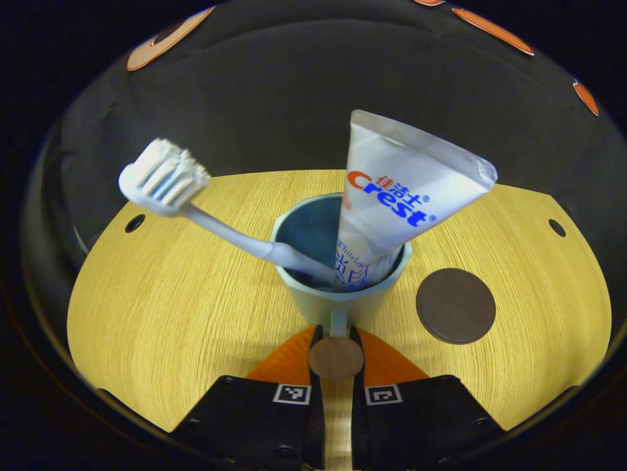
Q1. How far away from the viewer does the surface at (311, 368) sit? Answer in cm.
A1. 8.3

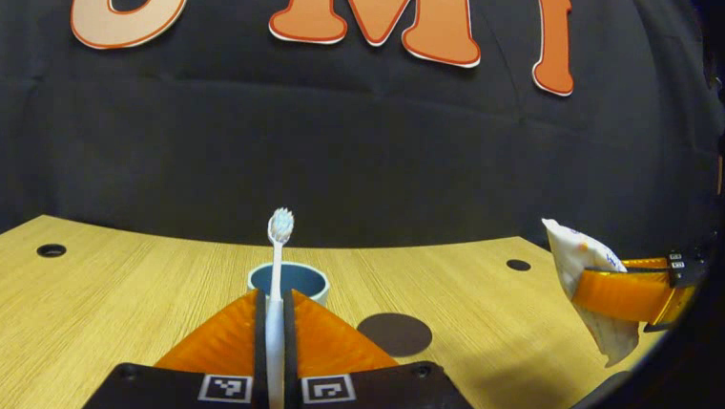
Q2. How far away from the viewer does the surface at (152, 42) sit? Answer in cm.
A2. 33.4

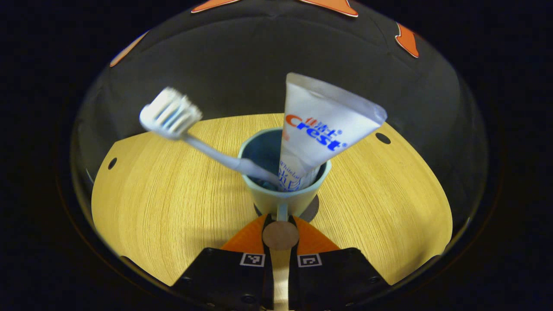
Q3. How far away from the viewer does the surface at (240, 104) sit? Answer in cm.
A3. 30.0

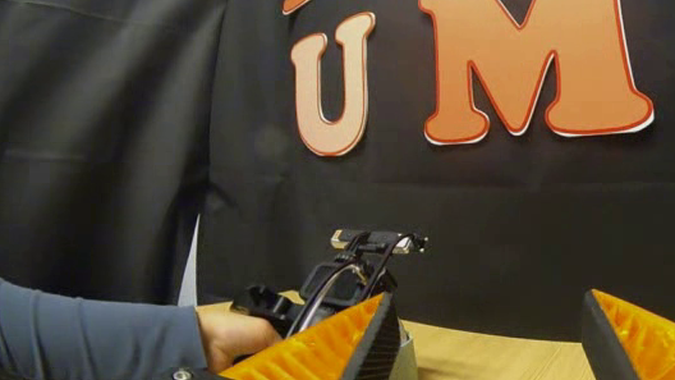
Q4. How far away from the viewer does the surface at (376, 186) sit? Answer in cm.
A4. 74.7

